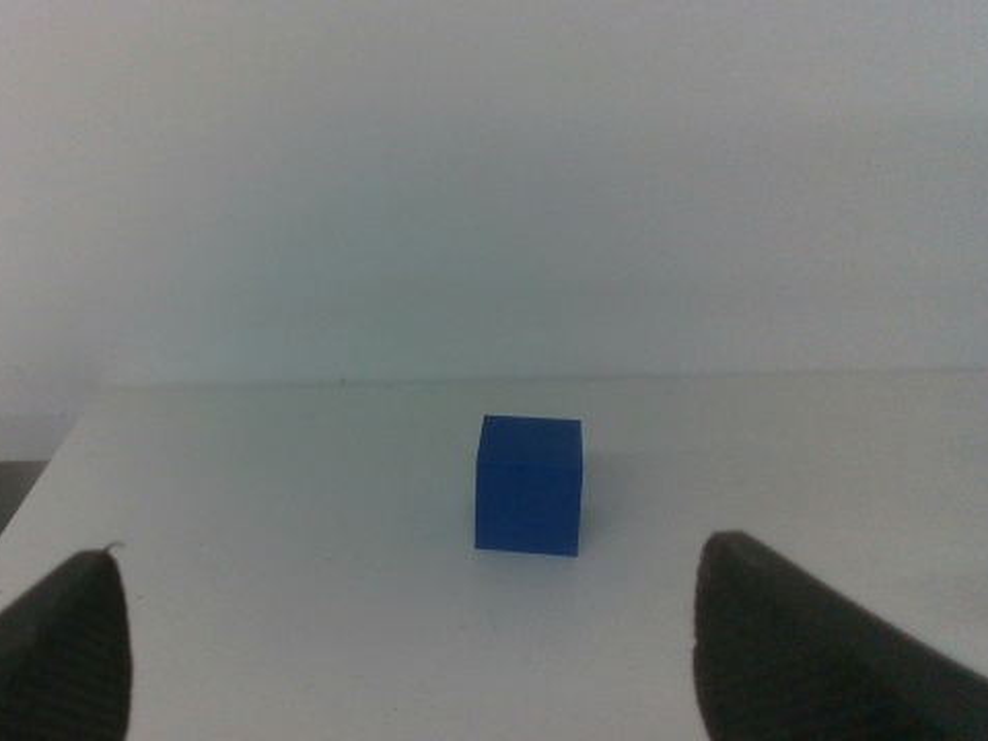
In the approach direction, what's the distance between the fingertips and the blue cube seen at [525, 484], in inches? 11.6 in.
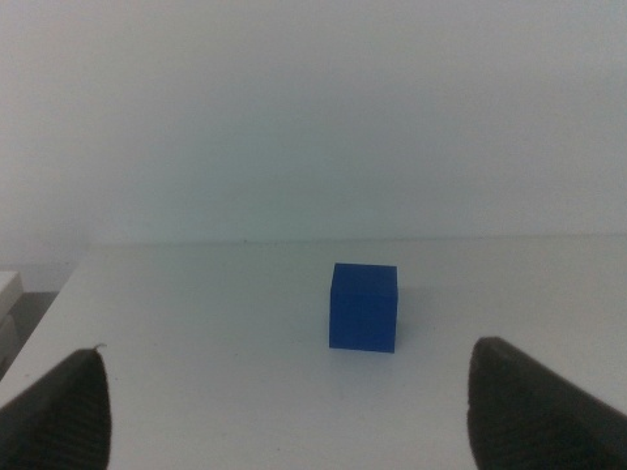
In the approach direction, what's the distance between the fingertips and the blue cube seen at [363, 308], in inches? 11.6 in.
